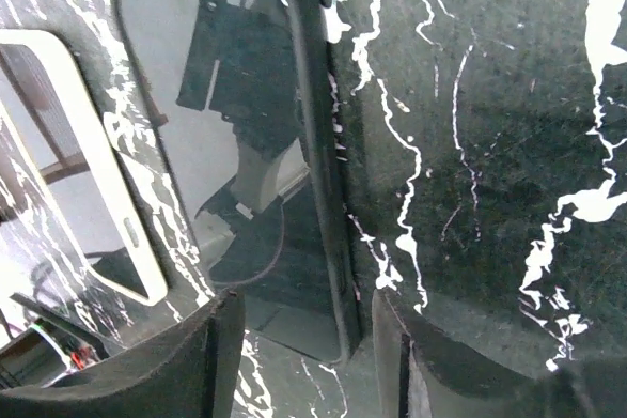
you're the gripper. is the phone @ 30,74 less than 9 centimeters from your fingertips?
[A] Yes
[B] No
[B] No
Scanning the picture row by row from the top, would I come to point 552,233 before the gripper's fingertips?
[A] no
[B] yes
[B] yes
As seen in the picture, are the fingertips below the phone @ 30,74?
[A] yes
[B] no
[A] yes
